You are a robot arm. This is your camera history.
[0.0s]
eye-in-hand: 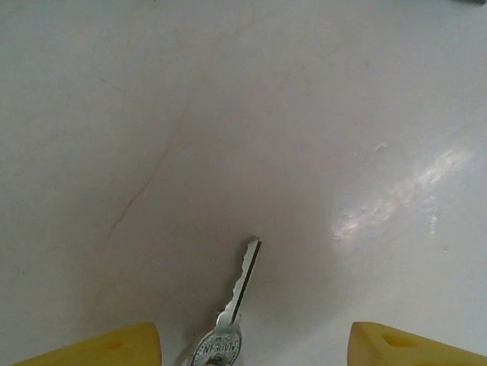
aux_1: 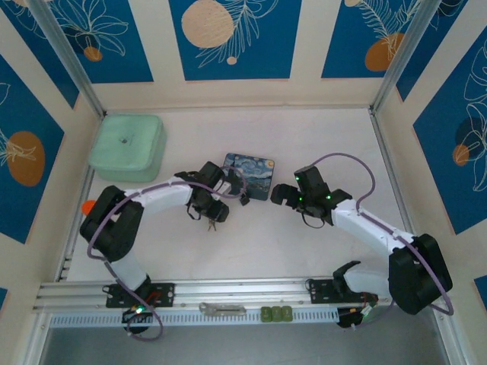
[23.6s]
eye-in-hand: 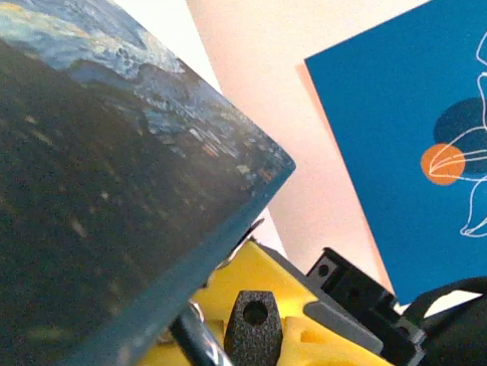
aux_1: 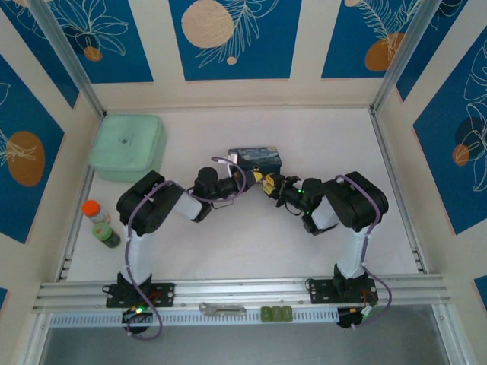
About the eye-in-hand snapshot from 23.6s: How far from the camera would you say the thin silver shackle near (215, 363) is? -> About 5.6 cm.
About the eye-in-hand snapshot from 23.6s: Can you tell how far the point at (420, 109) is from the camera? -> About 58.7 cm.
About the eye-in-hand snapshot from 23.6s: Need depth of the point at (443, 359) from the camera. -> About 19.3 cm.
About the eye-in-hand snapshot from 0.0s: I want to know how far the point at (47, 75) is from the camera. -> About 8.6 cm.
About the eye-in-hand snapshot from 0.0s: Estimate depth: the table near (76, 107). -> About 8.8 cm.
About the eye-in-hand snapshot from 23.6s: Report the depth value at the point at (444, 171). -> About 58.5 cm.
